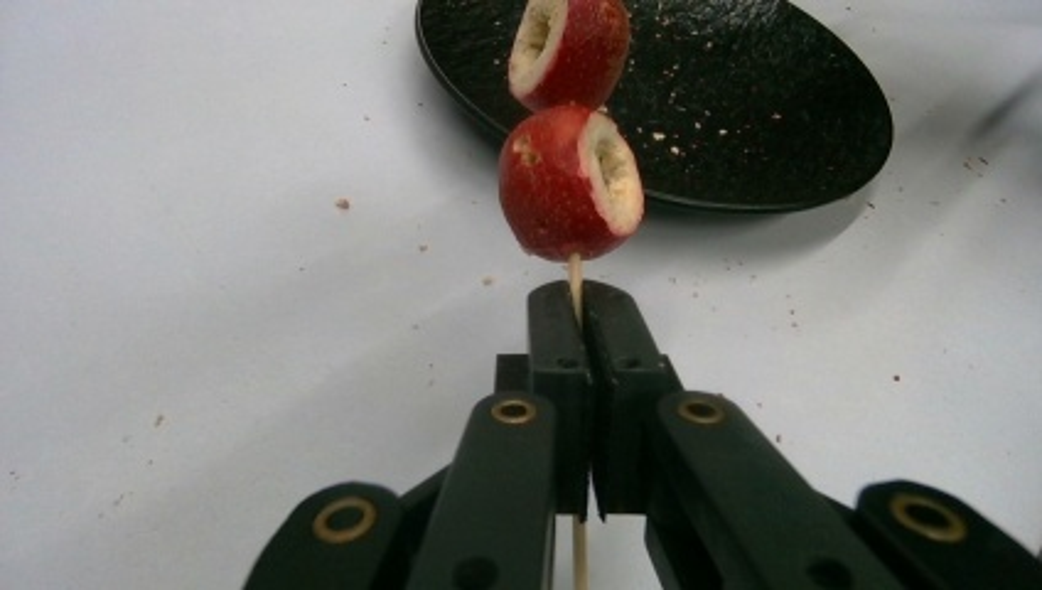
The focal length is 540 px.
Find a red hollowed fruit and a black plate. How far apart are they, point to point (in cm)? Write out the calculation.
Red hollowed fruit: pixel (568, 178), depth ≈ 8.2 cm
Black plate: pixel (750, 111), depth ≈ 23.5 cm
Difference in the image plane ≈ 11.4 cm
Depth difference = 23.5 − 8.2 = 15.3 cm
Total distance = √(difference in the image plane² + depth difference²) = √(11.4² + 15.3²) = 19.1 cm
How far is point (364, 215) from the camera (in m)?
0.178
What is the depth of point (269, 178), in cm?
18.2
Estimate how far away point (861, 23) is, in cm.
33.8
